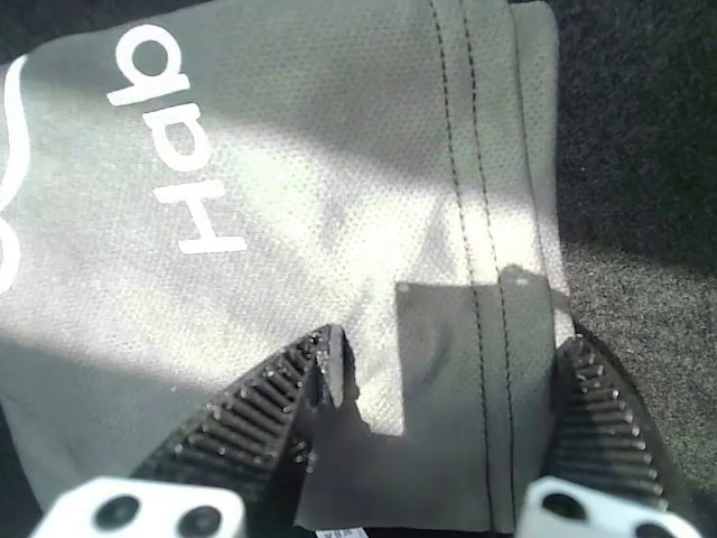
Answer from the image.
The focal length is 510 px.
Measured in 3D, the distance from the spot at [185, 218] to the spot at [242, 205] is 1.7 cm.
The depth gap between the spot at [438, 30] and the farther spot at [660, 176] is 2.3 cm.
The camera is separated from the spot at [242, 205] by 13.1 cm.
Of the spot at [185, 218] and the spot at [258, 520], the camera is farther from the spot at [185, 218].
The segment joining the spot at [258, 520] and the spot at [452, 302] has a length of 7.0 cm.
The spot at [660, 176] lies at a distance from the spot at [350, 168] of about 8.7 cm.
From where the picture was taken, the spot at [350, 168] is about 12.6 cm away.
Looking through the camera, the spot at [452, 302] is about 12.7 cm away.
